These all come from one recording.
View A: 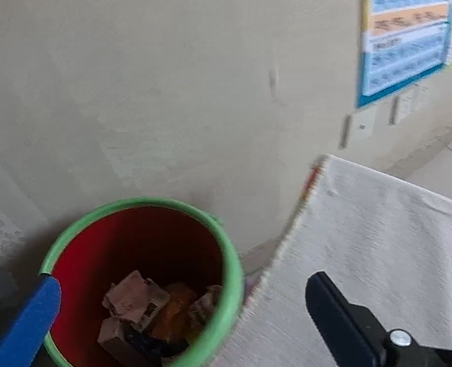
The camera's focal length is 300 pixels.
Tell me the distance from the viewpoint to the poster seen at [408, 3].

43.3 cm.

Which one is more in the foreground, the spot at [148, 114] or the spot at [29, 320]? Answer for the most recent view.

The spot at [29, 320].

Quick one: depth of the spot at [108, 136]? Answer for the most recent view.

35.9 cm.

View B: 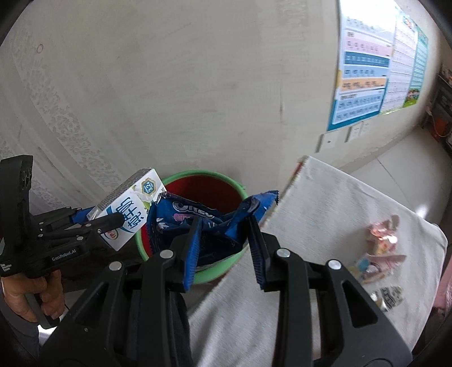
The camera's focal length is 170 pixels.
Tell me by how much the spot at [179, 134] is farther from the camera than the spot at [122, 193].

18.6 cm.

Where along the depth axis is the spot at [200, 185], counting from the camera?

41.6 cm.

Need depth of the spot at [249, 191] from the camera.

62.0 cm.

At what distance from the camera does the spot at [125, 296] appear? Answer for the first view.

39.7 cm.

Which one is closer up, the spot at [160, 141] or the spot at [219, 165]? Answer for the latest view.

The spot at [160, 141].

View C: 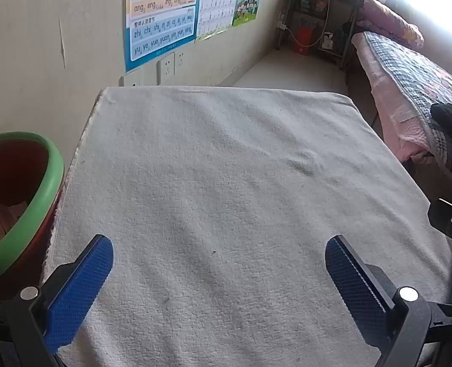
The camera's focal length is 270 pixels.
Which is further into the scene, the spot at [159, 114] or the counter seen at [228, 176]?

The spot at [159, 114].

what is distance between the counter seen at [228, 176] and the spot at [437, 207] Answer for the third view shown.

24.8 cm.

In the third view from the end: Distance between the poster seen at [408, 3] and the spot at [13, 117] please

68.0 cm.

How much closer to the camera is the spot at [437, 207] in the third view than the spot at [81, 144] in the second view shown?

15.9 cm.

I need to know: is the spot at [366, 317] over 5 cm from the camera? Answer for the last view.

Yes.

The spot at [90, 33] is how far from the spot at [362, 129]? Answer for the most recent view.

61.6 cm.

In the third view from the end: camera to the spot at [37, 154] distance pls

32.3 cm.

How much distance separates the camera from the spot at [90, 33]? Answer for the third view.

45.7 cm.

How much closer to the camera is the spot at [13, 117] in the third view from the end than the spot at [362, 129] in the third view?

19.9 cm.

